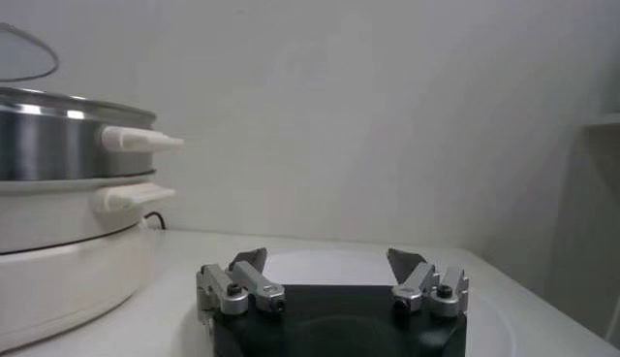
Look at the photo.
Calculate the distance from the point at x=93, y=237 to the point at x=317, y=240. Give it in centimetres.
It comes to 43.7 cm.

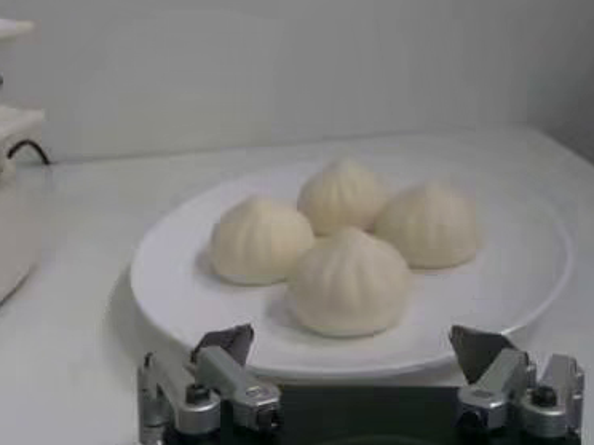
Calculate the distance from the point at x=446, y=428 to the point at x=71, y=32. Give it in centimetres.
It comes to 65.4 cm.

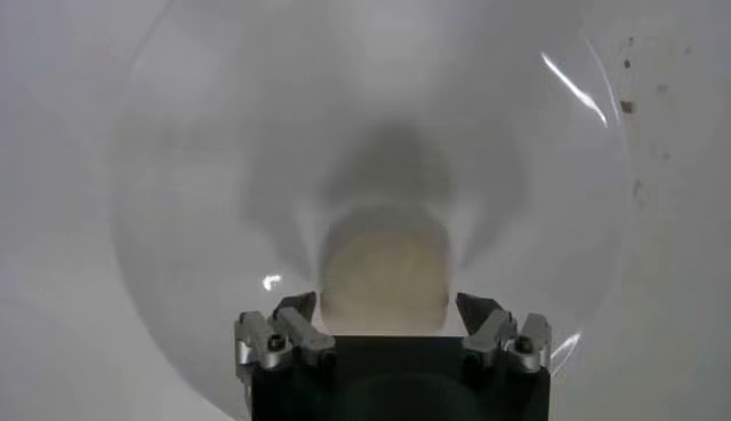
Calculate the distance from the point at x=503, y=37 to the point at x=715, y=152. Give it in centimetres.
It comes to 18.3 cm.

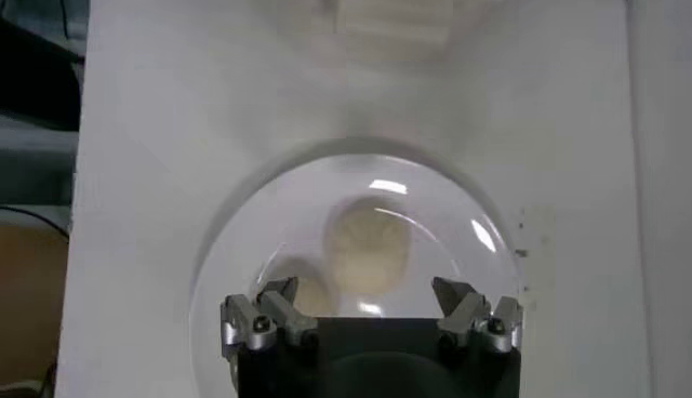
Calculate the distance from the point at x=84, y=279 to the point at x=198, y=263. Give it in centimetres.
It comes to 10.0 cm.

